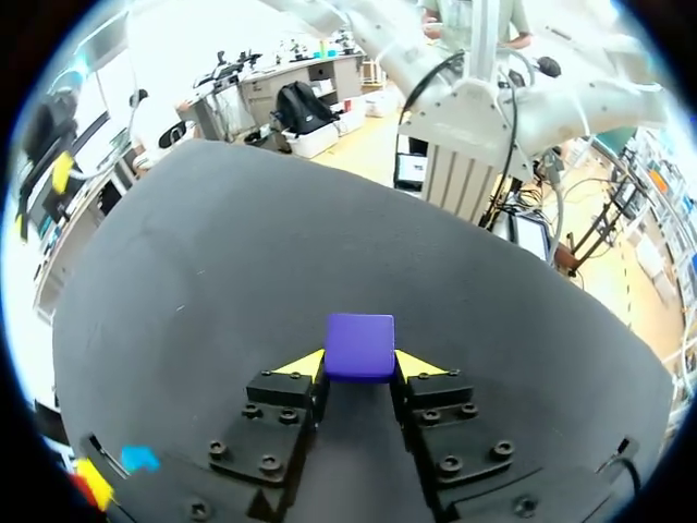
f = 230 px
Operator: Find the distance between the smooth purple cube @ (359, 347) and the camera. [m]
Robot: 0.094 m
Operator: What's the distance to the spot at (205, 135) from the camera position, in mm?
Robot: 1799 mm
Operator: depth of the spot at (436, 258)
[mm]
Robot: 165 mm
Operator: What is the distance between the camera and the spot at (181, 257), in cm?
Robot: 18.5 cm
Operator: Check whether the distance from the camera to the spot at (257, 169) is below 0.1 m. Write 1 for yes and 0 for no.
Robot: 0
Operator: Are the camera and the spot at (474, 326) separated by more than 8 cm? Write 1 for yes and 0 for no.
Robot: 1
